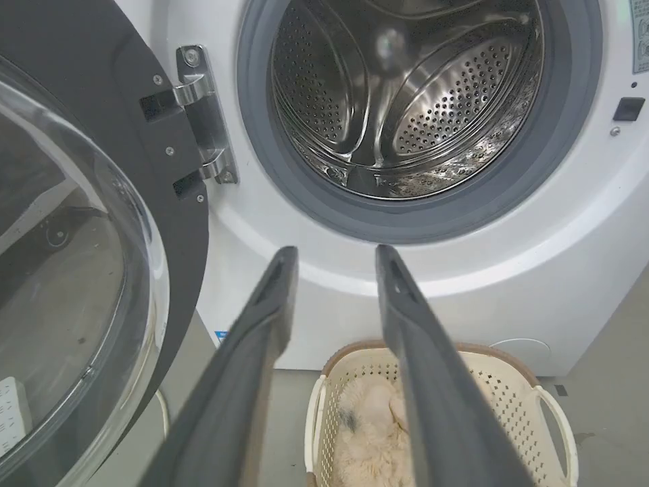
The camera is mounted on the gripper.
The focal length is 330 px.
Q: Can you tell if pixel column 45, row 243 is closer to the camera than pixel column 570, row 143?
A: Yes
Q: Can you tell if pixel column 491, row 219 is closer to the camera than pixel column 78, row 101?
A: No
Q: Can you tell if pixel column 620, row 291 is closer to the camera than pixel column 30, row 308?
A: No
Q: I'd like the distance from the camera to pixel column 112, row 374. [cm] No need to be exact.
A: Approx. 27 cm
